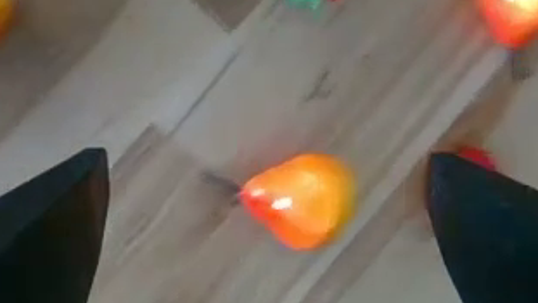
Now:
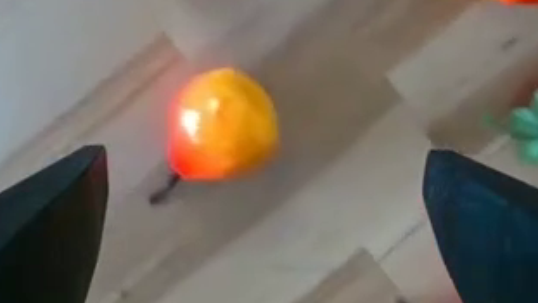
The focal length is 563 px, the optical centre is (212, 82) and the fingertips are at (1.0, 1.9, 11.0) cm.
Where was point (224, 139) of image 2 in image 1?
out of view
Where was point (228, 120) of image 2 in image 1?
out of view
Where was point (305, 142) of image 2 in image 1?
[67, 20]
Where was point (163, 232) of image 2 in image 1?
out of view
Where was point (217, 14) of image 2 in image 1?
out of view
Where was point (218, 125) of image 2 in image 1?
out of view
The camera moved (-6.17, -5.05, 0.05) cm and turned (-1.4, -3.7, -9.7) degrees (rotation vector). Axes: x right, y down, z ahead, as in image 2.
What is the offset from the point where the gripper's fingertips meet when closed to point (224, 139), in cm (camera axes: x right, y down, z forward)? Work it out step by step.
In image 1: out of view, so can't triangulate
Depth by eye ≈ 15.1 cm
Right of the camera = (x − centre x) × depth / focal length = (224 − 212) × 15.1 / 563 = 0.3 cm
Down from the camera = (y − centre y) × depth / focal length = (139 − 82) × 15.1 / 563 = 1.5 cm
From the fingertips = (right, down, depth) − fingertips = (0.3, 1.5, 15.1) − (1.0, 1.9, 11.0) = (-0.7, -0.4, 4.1) cm
Between the fingers? no
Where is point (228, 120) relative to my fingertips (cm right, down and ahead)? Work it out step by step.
In image 1: out of view, so can't triangulate
Depth by eye ≈ 15.1 cm
Right of the camera = (x − centre x) × depth / focal length = (228 − 212) × 15.1 / 563 = 0.4 cm
Down from the camera = (y − centre y) × depth / focal length = (120 − 82) × 15.1 / 563 = 1.0 cm
From the fingertips = (right, down, depth) − fingertips = (0.4, 1.0, 15.1) − (1.0, 1.9, 11.0) = (-0.6, -0.9, 4.1) cm
Between the fingers? no
